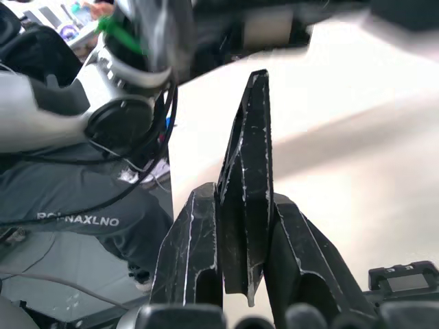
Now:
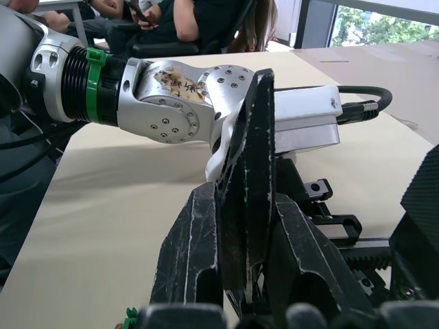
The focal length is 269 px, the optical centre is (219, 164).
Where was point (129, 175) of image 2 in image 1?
hidden
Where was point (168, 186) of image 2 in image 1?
hidden
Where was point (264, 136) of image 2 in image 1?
on the gripper
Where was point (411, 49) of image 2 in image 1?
out of view
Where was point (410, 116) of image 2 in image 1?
out of view
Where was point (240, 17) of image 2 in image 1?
out of view
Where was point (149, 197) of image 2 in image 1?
hidden
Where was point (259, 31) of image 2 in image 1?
out of view
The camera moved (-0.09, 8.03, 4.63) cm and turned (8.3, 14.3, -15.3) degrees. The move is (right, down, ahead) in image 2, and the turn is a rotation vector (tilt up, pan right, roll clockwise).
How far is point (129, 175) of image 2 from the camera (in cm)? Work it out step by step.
Match in image 1: hidden, so can't triangulate
Depth ~ 25.6 cm
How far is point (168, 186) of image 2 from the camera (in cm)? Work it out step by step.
Match in image 1: hidden, so can't triangulate
Depth ~ 24.4 cm
